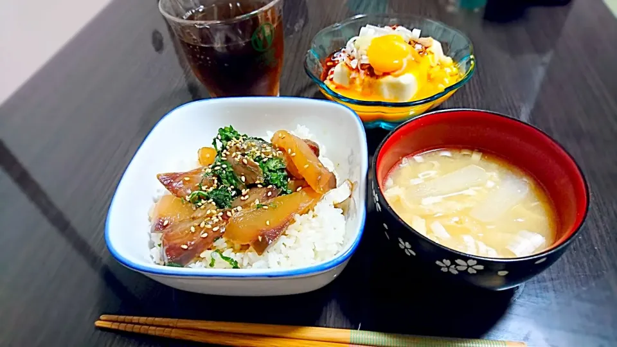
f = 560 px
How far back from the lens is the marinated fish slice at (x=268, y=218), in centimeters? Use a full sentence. The photo places the marinated fish slice at (x=268, y=218) at a depth of 30.2 cm.
